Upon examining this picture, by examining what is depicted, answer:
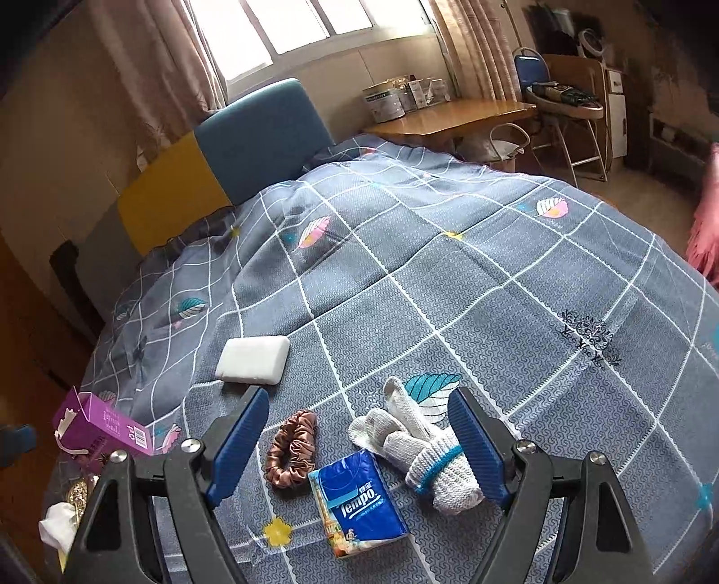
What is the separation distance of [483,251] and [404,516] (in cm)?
28.2

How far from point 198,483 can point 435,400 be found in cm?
19.2

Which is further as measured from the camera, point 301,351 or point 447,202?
point 447,202

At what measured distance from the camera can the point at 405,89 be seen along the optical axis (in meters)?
0.867

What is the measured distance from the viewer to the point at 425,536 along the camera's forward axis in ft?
0.471

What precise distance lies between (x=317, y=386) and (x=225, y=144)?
80.5 centimetres

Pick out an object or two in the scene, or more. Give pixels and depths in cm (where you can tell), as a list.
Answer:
- brown satin scrunchie (292,449): 21.4 cm
- blue Tempo pocket tissue pack (357,503): 15.7 cm
- grey-blue quilted bedspread (517,287): 25.0 cm
- blue cuff band (442,466)

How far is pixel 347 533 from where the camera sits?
143 mm

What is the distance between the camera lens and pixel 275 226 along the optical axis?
1.529ft

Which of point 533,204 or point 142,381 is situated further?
point 142,381

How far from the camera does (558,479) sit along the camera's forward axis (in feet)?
0.183

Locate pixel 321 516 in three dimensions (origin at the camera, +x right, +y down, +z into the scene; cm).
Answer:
(-2.6, 14.6, 15.9)

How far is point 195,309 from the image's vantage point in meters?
0.501

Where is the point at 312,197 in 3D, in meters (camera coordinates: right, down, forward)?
(-0.085, -0.216, 0.480)

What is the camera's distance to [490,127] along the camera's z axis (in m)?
0.624

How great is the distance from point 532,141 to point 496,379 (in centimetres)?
157.9

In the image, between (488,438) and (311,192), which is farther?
(311,192)

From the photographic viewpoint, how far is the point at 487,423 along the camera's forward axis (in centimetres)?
8.7
